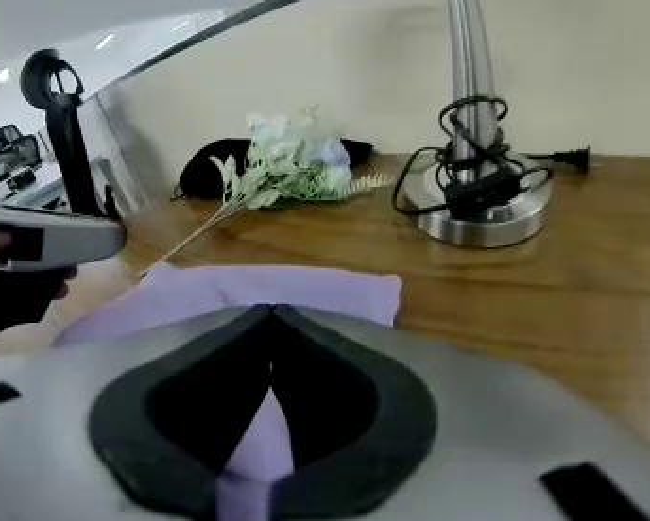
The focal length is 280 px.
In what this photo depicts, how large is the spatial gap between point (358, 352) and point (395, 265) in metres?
0.19

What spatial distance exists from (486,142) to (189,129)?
624 mm

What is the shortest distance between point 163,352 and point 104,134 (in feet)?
4.03

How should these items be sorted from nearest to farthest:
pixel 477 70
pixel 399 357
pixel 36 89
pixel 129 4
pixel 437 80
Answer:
pixel 399 357
pixel 477 70
pixel 437 80
pixel 36 89
pixel 129 4

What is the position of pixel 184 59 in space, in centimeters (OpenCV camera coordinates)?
(-29.2, -40.9, 44.4)

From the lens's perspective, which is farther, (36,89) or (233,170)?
(36,89)

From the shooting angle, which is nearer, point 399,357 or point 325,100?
point 399,357

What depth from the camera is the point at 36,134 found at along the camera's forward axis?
1506mm

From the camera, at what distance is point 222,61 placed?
41.3 cm

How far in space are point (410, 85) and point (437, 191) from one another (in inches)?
6.54

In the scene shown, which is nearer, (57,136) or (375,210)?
(375,210)

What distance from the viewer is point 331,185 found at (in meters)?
0.33

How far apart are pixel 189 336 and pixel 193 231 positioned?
0.32 m

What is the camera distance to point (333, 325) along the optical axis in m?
0.10

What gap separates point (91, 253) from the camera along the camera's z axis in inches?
5.71

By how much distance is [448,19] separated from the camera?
25.1 cm

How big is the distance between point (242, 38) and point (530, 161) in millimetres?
462

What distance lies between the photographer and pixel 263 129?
317 mm

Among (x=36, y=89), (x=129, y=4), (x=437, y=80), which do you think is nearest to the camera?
(x=437, y=80)

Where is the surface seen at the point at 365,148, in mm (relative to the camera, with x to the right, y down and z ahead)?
(65, -163, 404)

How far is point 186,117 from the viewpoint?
1.831 feet

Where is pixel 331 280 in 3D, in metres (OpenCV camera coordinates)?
(0.005, 0.016, 0.234)

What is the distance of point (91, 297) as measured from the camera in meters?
0.29
